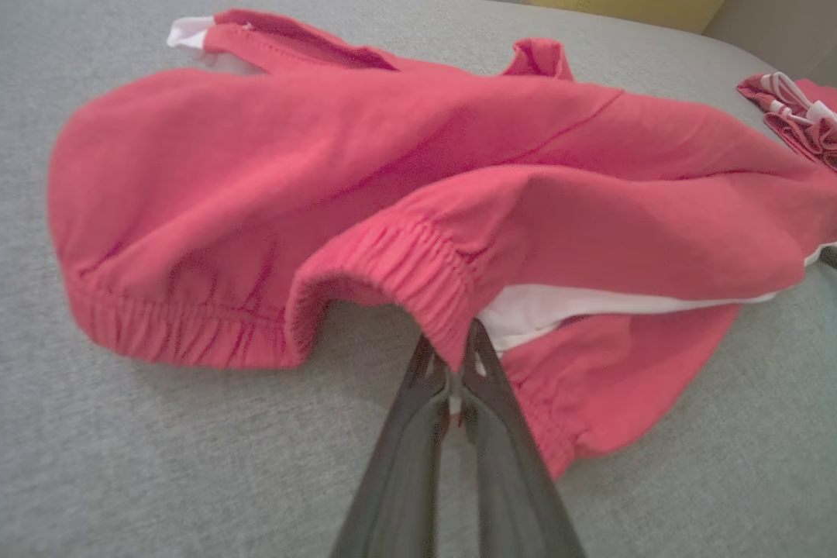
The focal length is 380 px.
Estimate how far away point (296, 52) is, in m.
0.128
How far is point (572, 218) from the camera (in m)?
0.099
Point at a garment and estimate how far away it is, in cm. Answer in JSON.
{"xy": [579, 211], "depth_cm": 9.7}
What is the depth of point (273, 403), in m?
0.111
